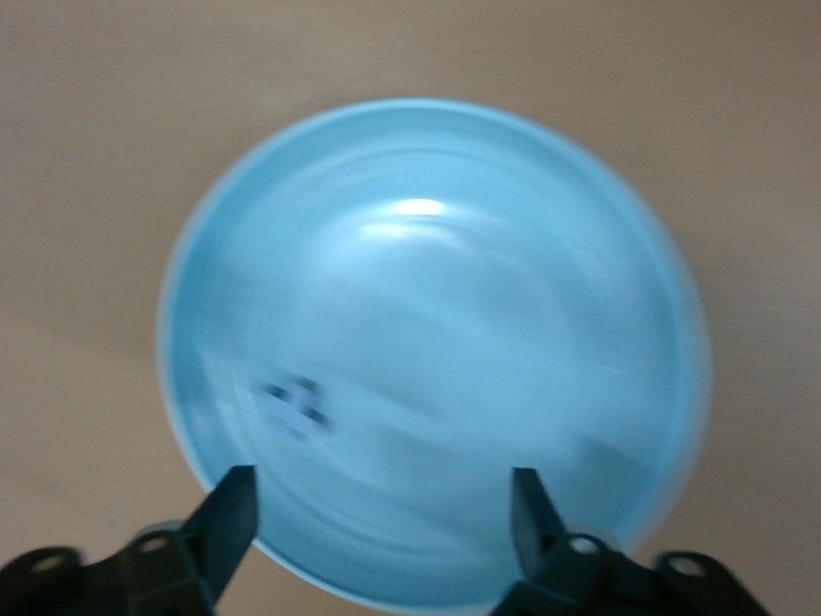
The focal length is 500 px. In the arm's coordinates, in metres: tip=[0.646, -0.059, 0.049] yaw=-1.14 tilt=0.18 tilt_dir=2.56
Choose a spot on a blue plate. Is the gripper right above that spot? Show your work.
Blue plate: at (423, 300)
Spot straight below the gripper: (406, 441)
Gap right in the picture ≈ 0.009 m
Gap up in the picture ≈ 0.060 m
Picture right, in the arm's axes = (cos(yaw), sin(yaw)) = (cos(-1.14), sin(-1.14)) = (0.418, -0.909)
Picture up, in the arm's axes = (-sin(yaw), cos(yaw)) = (0.909, 0.418)
Move = gap right · picture right + gap up · picture up = 0.009 · (0.418, -0.909) + 0.060 · (0.909, 0.418) = (0.058, 0.017) m
New position = tip + move = (0.646, -0.059) + (0.058, 0.017) = (0.704, -0.042) m
Distance to move = √(0.058² + 0.017²) = 0.060 m
Lined up (within 0.02 m)? 0.060 ≥ 0.02, so no
